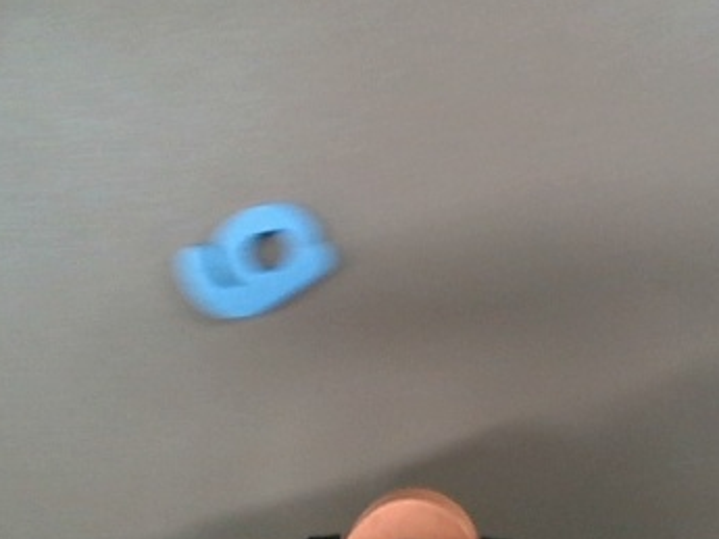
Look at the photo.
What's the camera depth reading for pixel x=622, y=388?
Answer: 0.22 m
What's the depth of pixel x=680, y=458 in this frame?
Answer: 0.23 m
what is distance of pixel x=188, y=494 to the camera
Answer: 0.22 m
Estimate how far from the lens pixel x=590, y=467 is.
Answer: 0.22 m
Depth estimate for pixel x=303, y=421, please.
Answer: 0.22 m
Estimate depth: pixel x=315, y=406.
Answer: 0.22 m
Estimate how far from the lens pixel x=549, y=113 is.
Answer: 0.22 m
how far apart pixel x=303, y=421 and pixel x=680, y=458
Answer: 0.11 m
